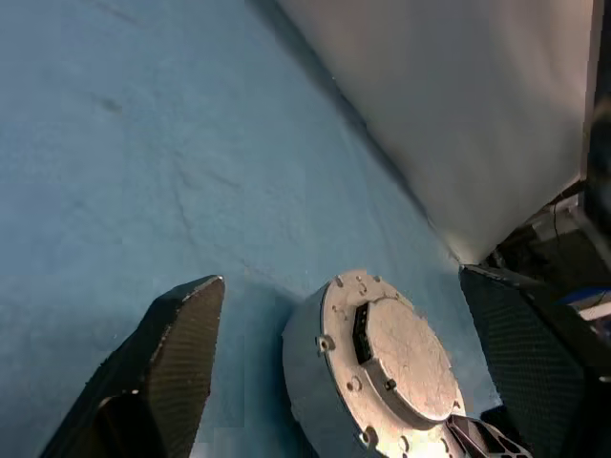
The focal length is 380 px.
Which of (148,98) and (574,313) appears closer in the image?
(574,313)

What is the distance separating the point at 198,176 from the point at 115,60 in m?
0.069

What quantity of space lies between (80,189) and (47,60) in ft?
0.196

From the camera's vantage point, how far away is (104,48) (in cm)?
18.2

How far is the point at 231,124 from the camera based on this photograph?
0.261 metres

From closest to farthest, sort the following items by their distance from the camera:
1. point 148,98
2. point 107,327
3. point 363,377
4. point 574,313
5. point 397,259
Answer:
point 574,313
point 107,327
point 363,377
point 148,98
point 397,259

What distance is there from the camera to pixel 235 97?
283 mm

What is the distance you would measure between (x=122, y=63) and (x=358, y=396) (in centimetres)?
19.2

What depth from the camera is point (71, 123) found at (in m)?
0.146

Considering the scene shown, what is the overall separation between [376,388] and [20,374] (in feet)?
0.401

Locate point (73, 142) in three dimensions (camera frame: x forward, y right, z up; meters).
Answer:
(0.143, -0.089, 0.035)

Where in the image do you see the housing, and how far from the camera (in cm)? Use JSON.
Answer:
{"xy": [316, 373], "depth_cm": 15.2}

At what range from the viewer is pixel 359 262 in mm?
344

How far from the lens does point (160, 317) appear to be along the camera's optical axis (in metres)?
0.076

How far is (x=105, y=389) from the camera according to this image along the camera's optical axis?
0.062 metres

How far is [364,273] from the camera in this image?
0.682 ft

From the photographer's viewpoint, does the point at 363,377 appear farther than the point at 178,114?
No

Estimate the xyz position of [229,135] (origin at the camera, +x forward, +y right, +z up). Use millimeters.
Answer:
(251, -50, 64)
